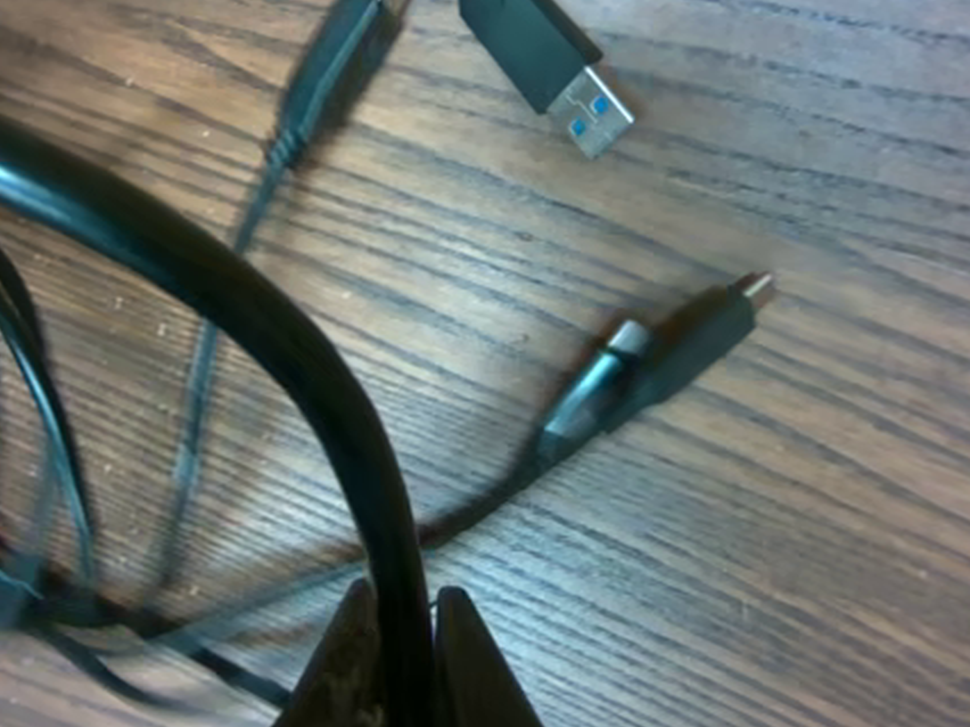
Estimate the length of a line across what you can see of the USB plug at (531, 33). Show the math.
Real span ≈ 1.4 cm
Edges: (497, 63), (559, 10)
Span in the image = sqrt((559 - 497)^2 + (63 - 10)^2) = 82 px
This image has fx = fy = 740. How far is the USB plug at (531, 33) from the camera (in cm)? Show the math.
Depth = focal length * real span / span in the image = 740 * 1.4 / 82 = 12.6 cm
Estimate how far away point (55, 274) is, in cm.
18.1
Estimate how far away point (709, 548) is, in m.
0.154
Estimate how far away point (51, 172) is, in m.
0.060
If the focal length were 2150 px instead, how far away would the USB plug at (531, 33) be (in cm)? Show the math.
Depth = focal length * real span / span in the image = 2150 * 1.4 / 82 = 36.7 cm
